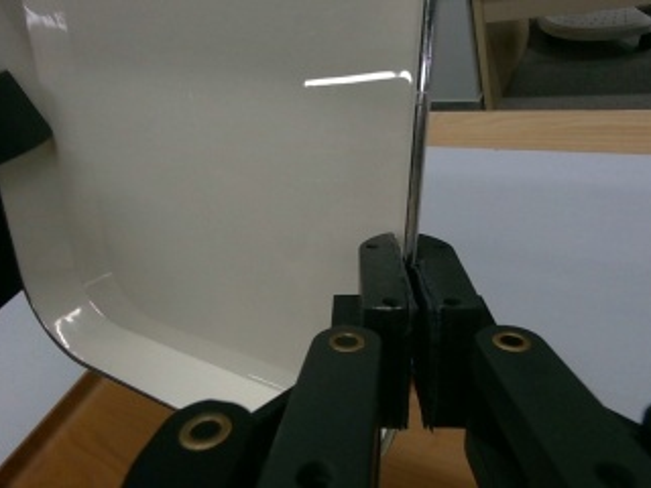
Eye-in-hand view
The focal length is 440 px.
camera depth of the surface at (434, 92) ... 147.8 centimeters
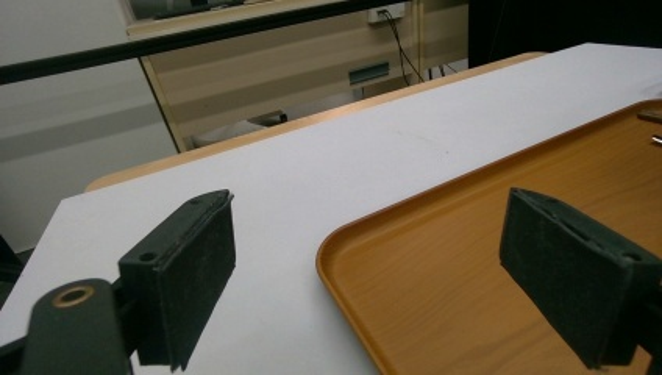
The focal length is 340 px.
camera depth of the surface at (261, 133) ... 48.5 centimeters
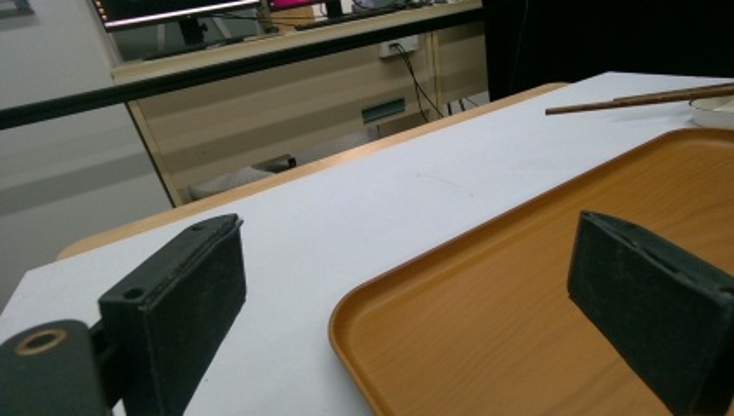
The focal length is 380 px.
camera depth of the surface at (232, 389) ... 18.7 centimeters
